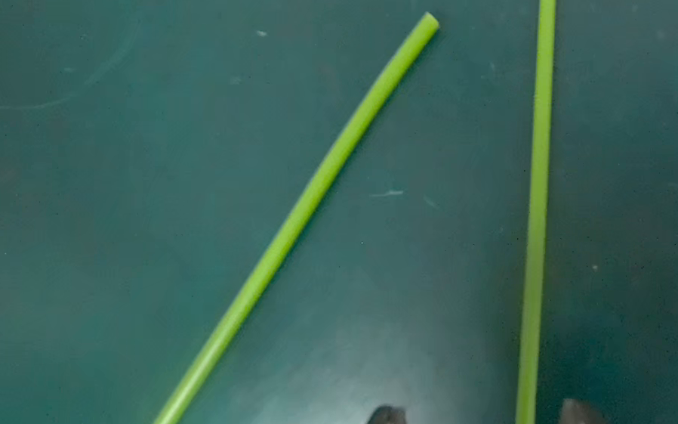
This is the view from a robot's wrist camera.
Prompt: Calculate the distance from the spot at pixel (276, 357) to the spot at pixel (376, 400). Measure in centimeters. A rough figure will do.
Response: The distance is about 3 cm.

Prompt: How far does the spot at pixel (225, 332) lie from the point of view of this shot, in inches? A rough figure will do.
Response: It's roughly 6 in from the lens.

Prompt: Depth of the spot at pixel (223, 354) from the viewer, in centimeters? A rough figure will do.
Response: Roughly 16 cm from the viewpoint.

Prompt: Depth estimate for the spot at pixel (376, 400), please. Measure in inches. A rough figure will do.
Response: Looks like 6 in.

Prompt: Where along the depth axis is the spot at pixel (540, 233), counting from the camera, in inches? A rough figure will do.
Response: 5 in from the camera.

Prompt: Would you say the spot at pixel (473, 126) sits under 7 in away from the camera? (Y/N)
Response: Y

